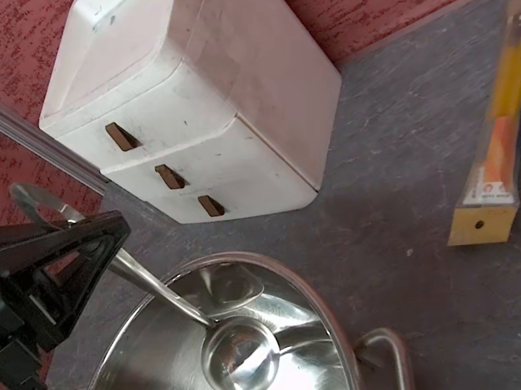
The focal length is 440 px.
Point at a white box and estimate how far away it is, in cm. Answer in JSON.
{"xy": [189, 57], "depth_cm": 40.1}
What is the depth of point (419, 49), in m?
0.515
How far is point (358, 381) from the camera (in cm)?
22.8
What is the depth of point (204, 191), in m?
0.572
